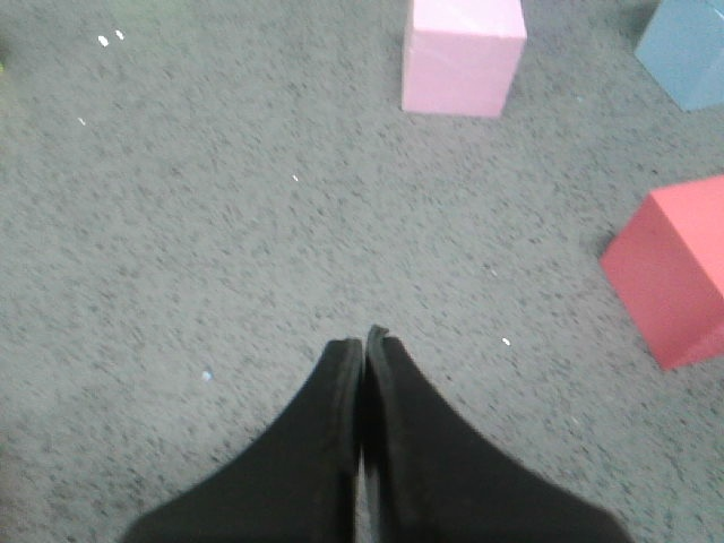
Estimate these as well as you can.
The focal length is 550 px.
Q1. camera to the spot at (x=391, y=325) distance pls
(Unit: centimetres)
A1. 27.1cm

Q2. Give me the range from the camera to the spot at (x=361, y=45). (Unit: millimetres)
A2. 390mm

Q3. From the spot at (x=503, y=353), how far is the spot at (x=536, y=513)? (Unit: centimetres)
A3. 21.1cm

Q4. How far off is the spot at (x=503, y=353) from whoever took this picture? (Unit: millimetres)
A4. 265mm

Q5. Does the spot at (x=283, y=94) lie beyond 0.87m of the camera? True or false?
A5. false

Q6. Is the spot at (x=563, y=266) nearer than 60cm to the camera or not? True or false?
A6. true

